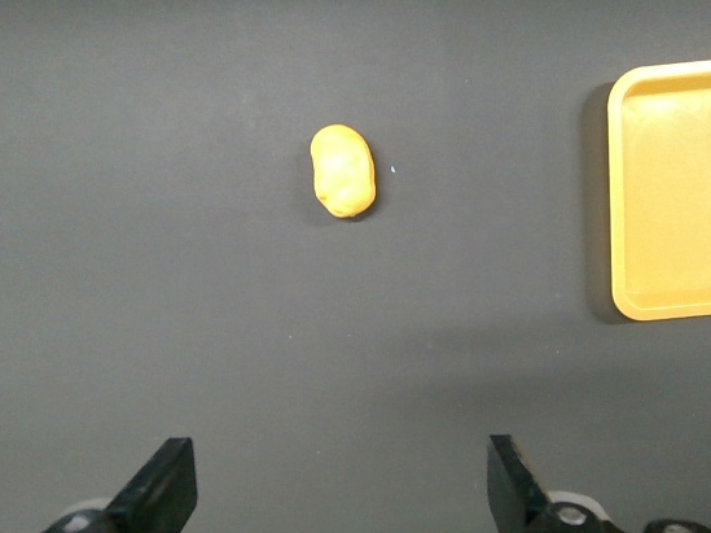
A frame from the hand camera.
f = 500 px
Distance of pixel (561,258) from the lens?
21.6 inches
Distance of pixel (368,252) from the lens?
22.0 inches
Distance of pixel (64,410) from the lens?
23.6 inches
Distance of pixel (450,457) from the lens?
23.0 inches
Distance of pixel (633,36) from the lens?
20.3 inches
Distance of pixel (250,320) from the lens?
22.6 inches
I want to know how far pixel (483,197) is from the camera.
21.5 inches
